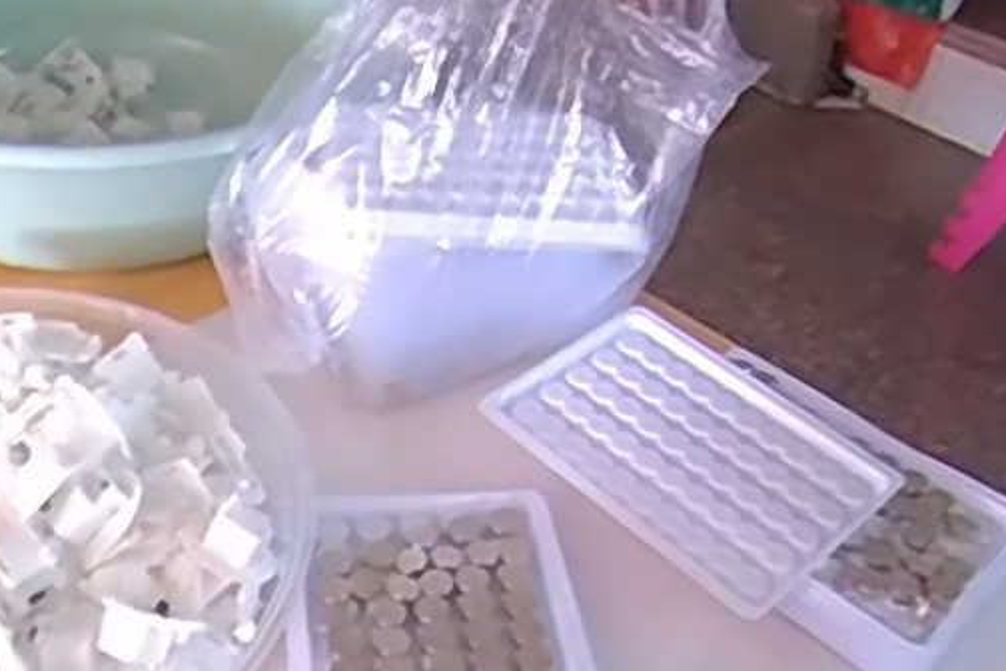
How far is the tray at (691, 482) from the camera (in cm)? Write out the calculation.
Edges: (564, 347), (830, 554)
Physical span ≈ 12.7 cm
Span in the image = √((830 − 564)² + (554 − 347)²) = 337 px
Focal length ≈ 1260 px
Distance from the camera = focal length × physical span / span in the image = 1260 × 12.7 / 337 = 47.5 cm
